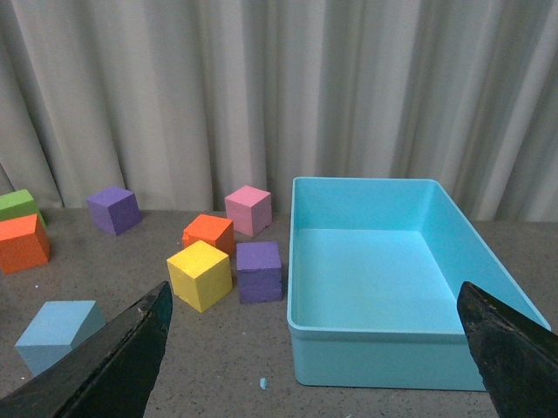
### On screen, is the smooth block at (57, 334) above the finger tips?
no

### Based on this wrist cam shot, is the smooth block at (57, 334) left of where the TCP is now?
yes

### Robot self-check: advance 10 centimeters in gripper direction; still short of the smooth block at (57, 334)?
yes

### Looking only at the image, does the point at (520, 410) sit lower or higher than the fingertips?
lower

